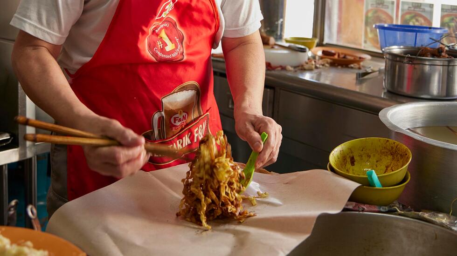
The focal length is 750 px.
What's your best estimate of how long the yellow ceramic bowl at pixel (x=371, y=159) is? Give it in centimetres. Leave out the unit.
15.7
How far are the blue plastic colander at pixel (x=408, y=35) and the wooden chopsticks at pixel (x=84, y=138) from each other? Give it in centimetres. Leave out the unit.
131.8
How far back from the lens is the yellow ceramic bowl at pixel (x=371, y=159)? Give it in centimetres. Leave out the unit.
145.0
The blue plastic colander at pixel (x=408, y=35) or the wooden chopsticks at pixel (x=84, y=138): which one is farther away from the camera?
blue plastic colander
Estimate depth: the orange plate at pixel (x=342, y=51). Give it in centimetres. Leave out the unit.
257.2
